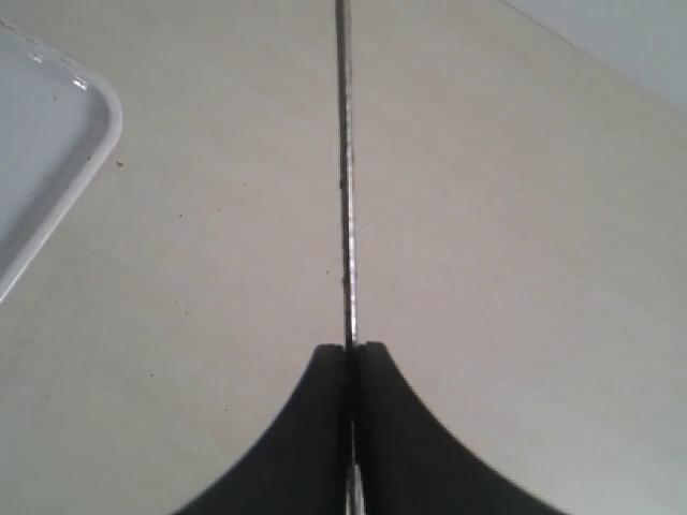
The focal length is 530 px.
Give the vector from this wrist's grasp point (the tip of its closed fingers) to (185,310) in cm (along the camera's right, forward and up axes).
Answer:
(-8.6, 16.6, -0.7)

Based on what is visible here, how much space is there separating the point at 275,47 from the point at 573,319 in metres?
0.260

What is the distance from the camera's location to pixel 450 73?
1.204 ft

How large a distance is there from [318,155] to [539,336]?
181 millimetres

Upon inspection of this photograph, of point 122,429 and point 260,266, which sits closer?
point 122,429

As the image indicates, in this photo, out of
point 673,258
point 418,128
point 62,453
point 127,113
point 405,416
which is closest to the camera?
point 405,416

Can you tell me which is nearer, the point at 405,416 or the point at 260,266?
the point at 405,416

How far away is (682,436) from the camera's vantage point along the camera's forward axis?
0.348m

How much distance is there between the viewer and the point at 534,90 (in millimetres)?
382

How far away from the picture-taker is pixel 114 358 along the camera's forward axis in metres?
0.272

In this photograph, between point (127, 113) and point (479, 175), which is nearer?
point (127, 113)

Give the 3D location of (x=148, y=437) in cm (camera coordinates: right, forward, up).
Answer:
(-9.7, 26.9, -10.2)

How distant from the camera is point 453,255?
0.336 m

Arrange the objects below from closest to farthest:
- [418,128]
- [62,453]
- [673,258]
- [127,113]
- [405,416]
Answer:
1. [405,416]
2. [62,453]
3. [127,113]
4. [418,128]
5. [673,258]

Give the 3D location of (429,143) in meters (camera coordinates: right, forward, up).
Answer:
(0.059, 0.350, 0.061)

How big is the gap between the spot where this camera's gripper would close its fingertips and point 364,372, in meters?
0.021

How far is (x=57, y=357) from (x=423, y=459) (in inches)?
9.74

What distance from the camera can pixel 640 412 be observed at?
0.344 meters

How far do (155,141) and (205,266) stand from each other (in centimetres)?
7.7

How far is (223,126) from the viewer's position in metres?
0.315

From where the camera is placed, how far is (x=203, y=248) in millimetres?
296

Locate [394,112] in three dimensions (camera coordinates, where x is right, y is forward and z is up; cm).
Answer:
(3.5, 34.8, 8.1)

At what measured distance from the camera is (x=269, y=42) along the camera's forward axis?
0.335 m

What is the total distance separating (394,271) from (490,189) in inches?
3.57

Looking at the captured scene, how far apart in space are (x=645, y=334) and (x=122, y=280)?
332mm

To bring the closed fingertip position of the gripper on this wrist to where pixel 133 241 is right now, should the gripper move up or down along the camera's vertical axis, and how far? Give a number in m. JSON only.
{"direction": "up", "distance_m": 0.030}

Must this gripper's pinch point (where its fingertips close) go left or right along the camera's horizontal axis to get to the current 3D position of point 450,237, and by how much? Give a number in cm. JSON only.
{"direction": "right", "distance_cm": 6.8}
